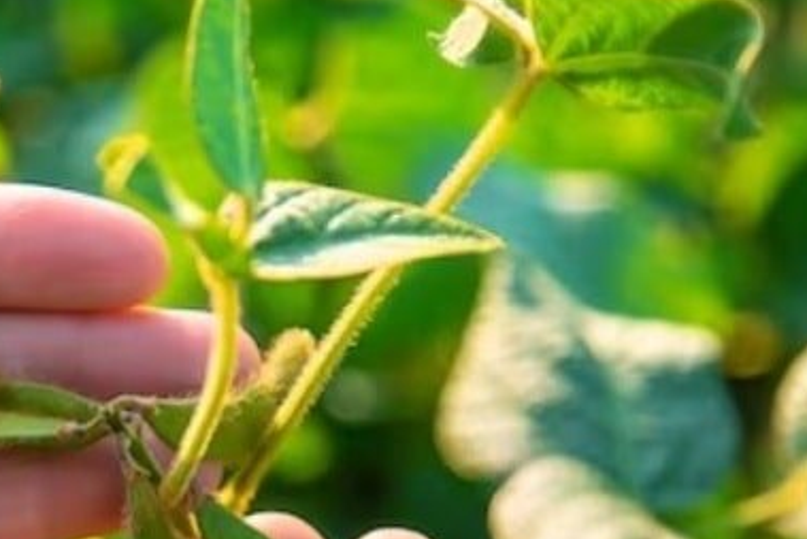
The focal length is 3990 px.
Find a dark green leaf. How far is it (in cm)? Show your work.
Position in the image: (588, 393)
Edge pixels: (460, 352), (737, 442)
Span in pixels = √((737 − 460)² + (442 − 352)²) = 291 px
Physical span ≈ 5.4 cm
Distance = focal length × physical span / span in pixels = 3990 × 5.4 / 291 = 74.0 cm
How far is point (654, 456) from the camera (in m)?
0.731
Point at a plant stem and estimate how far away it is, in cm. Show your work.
Position in the image: (382, 290)
Edge pixels: (233, 503), (539, 69)
Span in pixels = √((539 − 233)² + (503 − 69)²) = 531 px
Physical span ≈ 8.3 cm
Distance = focal length × physical span / span in pixels = 3990 × 8.3 / 531 = 62.4 cm
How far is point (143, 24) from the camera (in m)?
0.950
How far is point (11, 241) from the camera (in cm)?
69.1
